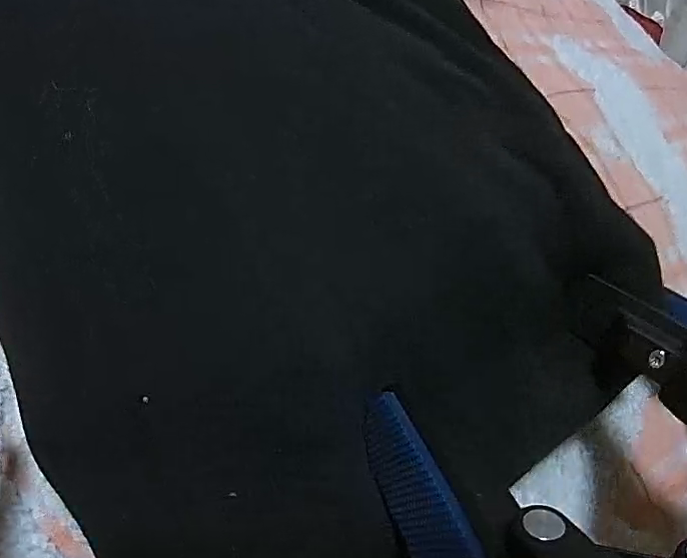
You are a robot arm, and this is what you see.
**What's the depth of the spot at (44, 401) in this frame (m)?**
0.111 m

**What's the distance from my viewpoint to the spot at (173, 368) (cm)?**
11.6 cm

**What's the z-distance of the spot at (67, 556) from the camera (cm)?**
11.2 cm

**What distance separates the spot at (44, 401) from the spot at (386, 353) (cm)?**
7.7 cm

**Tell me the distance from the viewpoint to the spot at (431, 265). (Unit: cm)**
16.2 cm

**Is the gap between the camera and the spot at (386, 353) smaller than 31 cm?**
yes

